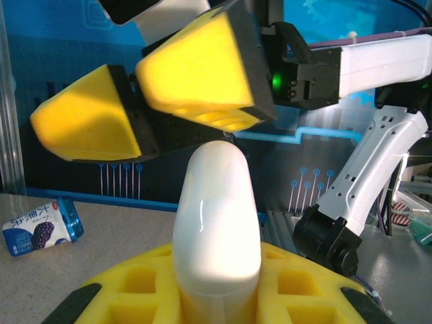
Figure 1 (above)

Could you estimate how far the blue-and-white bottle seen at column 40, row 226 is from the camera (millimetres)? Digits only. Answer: 467
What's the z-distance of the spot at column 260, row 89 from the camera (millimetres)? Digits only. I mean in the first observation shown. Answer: 107
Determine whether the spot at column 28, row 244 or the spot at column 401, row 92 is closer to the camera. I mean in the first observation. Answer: spot at column 401, row 92
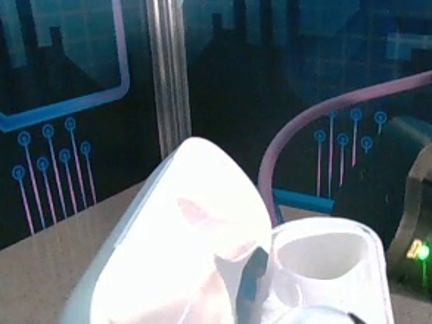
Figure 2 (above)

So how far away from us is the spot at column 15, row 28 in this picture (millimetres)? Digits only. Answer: 738
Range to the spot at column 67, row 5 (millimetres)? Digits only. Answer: 792
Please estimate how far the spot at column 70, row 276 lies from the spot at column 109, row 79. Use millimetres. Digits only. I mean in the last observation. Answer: 311
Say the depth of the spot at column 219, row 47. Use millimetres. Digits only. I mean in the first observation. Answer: 89
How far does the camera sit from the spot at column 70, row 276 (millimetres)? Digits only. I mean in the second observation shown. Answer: 678
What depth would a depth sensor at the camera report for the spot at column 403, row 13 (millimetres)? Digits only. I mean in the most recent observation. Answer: 716
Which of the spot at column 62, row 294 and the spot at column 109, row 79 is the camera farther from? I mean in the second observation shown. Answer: spot at column 109, row 79
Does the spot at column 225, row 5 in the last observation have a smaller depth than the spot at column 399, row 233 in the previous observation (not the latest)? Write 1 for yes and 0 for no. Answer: 0
